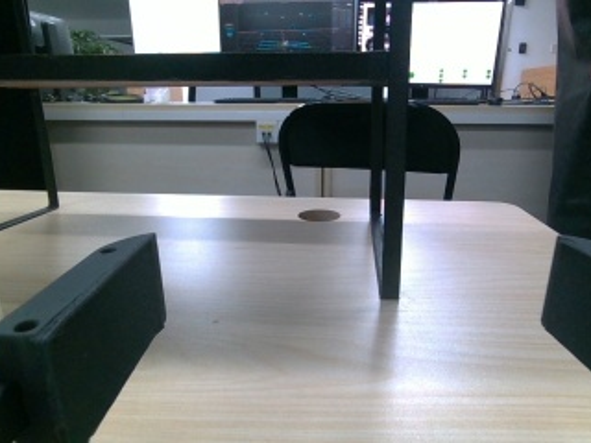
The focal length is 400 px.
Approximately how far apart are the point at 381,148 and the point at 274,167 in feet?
3.974

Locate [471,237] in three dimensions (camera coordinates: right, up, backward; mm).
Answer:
(174, -15, -387)

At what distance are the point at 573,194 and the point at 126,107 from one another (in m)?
1.585

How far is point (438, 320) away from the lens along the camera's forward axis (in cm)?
22.8

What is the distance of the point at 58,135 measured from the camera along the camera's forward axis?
165.1 cm

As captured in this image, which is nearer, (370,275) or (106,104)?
(370,275)

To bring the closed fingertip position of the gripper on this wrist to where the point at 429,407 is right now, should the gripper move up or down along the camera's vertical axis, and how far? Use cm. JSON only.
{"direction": "down", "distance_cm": 6.9}

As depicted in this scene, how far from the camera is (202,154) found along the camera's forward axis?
1.607 metres

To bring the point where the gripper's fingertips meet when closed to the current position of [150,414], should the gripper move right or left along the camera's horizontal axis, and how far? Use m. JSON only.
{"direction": "left", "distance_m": 0.071}

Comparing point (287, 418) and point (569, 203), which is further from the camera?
point (569, 203)

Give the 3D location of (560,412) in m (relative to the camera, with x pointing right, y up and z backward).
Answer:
(0.106, -0.077, -0.155)

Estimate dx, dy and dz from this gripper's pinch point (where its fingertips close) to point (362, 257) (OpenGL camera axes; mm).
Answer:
(41, -23, -216)

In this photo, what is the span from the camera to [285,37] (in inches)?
71.58

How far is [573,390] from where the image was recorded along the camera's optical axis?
16.7cm

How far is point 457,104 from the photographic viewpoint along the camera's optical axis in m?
1.541

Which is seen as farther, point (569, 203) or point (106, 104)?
point (106, 104)

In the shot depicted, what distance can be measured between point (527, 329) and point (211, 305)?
0.184 m

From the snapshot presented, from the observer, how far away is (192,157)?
5.297 ft

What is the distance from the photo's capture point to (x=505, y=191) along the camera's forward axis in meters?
1.457

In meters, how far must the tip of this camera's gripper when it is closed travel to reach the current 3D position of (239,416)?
0.091

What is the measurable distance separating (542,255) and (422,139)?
0.619 meters

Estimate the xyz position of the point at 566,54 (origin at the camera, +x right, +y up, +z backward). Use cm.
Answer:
(83.6, 51.7, -119.3)

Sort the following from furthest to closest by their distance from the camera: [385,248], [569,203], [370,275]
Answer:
[569,203]
[370,275]
[385,248]

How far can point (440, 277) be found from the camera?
0.939ft

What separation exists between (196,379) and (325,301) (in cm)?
9.7

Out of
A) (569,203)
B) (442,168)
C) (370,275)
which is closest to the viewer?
(370,275)

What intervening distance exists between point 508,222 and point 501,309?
0.799 feet
